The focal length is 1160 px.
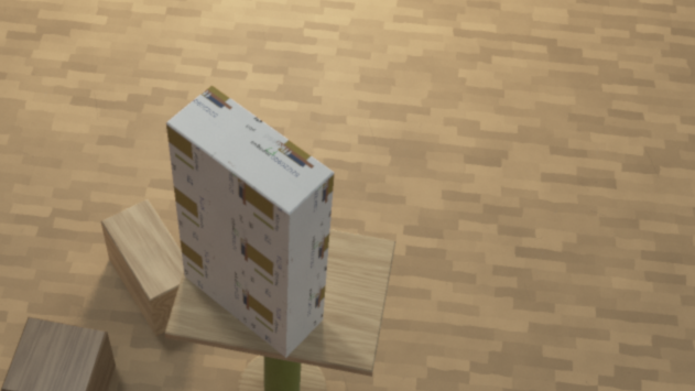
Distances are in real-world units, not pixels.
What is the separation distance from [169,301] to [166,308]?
1.0cm

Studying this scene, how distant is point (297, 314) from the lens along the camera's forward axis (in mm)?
712

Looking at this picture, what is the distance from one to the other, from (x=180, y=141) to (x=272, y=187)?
6.4cm

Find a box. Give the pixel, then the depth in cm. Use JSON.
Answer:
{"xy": [251, 218], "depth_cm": 64.0}

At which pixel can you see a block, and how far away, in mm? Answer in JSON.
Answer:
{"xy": [145, 260], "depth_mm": 907}

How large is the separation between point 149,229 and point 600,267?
0.385 meters

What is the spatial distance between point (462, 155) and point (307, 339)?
1.167ft

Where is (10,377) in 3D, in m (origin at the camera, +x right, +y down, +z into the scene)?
(-0.246, 0.133, 0.844)

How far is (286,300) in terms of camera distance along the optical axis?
68.1 centimetres

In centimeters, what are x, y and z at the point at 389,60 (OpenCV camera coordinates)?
(4.1, -13.1, 111.7)

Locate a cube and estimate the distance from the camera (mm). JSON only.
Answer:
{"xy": [58, 377], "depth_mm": 847}

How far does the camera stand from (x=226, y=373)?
36.33 inches

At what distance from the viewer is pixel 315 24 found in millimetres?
1138

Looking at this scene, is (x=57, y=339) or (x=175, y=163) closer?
(x=175, y=163)

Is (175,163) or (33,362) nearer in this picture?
(175,163)

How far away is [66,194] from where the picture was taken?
3.313 feet

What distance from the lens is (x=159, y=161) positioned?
1035 millimetres

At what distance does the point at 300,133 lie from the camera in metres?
1.061

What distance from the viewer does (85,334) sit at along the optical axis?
2.845 feet
